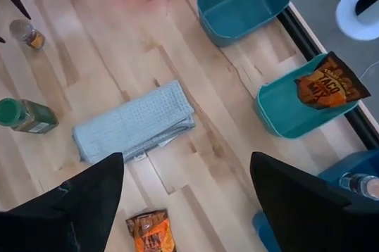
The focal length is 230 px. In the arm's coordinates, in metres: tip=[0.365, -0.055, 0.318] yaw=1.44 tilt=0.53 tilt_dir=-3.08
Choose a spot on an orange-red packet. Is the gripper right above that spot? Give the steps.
Orange-red packet: at (329, 83)
Where the gripper would land: (195, 163)
Gap right in the picture ~ 0.210 m
Gap up in the picture ~ 0.122 m
Picture right, in the arm's axes = (cos(yaw), sin(yaw)) = (cos(1.44), sin(1.44)) = (0.130, 0.991)
Picture up, in the arm's axes = (-sin(yaw), cos(yaw)) = (-0.991, 0.130)
Move = gap right * picture right + gap up * picture up = 0.210 * (0.130, 0.991) + 0.122 * (-0.991, 0.130) = (-0.094, 0.224) m
Goal = tip + move = (0.365, -0.055) + (-0.094, 0.224) = (0.271, 0.169) m
Distance to move = sqrt((-0.094)**2 + 0.224**2) = 0.243 m
Lined up (within 0.02 m)? 0.243 >= 0.02, so no
